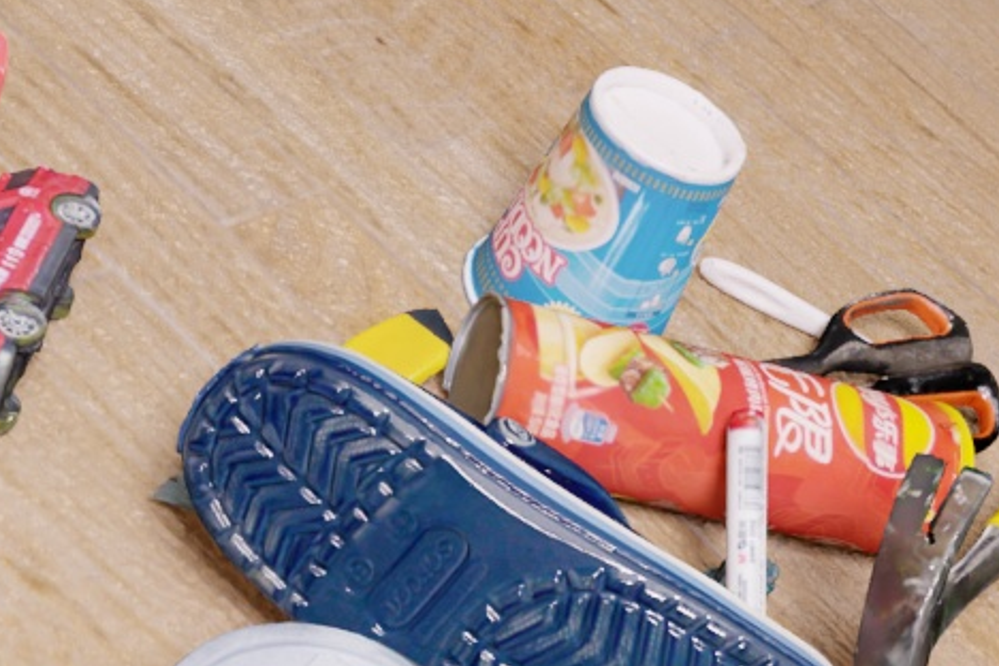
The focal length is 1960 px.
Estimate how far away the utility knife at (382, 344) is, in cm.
75.1
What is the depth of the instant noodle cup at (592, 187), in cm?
83.8
